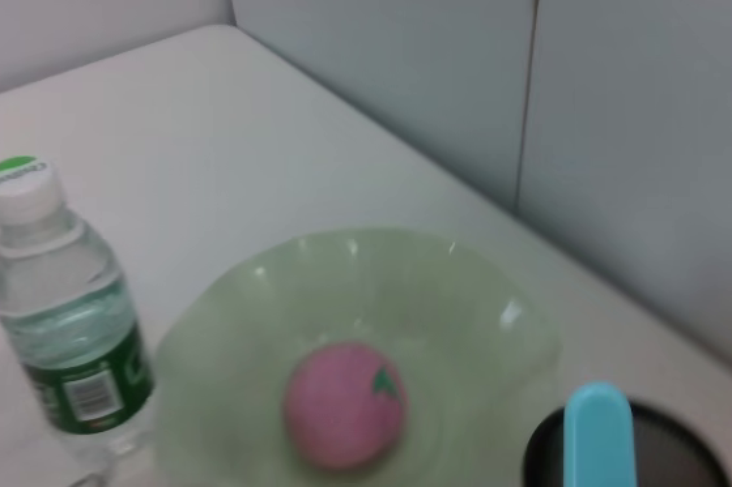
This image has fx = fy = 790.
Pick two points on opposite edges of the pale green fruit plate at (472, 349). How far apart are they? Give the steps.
Physical size: about 20.9 cm
Opposite edges: (158, 379), (553, 379)
Size in the image = 553 - 158 = 395 px
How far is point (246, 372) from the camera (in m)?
0.462
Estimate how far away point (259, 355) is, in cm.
47.1
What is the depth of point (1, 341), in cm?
50.3
